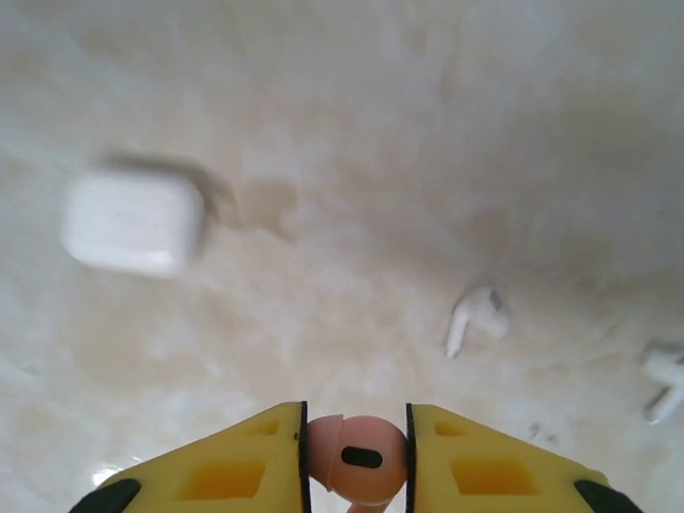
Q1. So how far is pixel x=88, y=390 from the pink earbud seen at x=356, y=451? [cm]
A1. 18.1 cm.

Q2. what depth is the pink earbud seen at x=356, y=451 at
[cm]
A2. 8.1 cm.

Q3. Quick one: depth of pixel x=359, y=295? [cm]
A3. 21.1 cm.

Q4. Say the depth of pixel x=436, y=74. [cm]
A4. 21.8 cm.

